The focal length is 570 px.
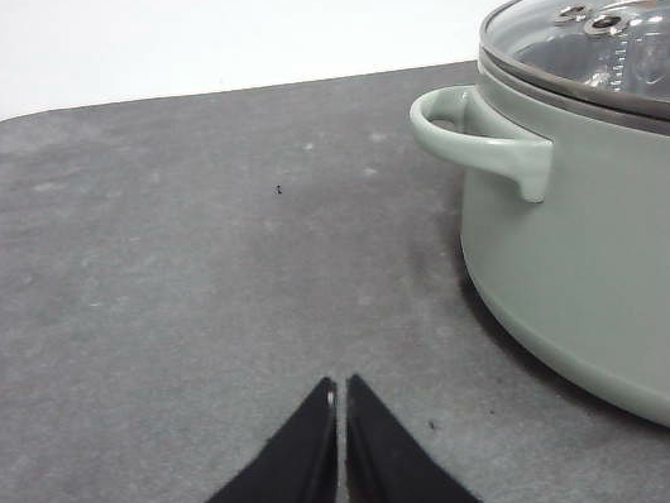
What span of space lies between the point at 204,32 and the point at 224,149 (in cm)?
20.7

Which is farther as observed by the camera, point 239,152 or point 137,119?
point 137,119

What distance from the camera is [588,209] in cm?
20.3

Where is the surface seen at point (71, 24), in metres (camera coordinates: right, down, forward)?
(-0.302, -0.261, 0.672)

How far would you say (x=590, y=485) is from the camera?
0.743 feet

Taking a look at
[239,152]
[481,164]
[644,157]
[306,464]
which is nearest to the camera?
[306,464]

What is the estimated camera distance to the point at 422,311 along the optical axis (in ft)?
1.073

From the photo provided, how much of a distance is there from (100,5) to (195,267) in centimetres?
43.2

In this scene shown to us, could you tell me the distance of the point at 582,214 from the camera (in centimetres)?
20.6

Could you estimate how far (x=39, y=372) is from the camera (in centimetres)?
31.8

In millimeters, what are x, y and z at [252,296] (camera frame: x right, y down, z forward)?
(-51, 28, 356)

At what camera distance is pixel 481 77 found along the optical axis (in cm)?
25.5

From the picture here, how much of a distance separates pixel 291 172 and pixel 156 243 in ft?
0.450

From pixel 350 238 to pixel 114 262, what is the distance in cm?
16.6

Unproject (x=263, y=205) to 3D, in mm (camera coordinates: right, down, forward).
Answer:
(-56, -37, 456)

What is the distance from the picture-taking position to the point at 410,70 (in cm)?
72.7

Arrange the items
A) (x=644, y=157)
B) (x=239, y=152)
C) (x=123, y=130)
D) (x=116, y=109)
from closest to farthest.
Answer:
(x=644, y=157), (x=239, y=152), (x=123, y=130), (x=116, y=109)

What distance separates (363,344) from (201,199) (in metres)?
0.228

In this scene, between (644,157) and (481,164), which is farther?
(481,164)

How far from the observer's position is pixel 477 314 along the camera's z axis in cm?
32.1

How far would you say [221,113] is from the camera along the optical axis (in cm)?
65.9

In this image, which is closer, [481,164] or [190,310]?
[481,164]

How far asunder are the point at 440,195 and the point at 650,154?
0.859 feet
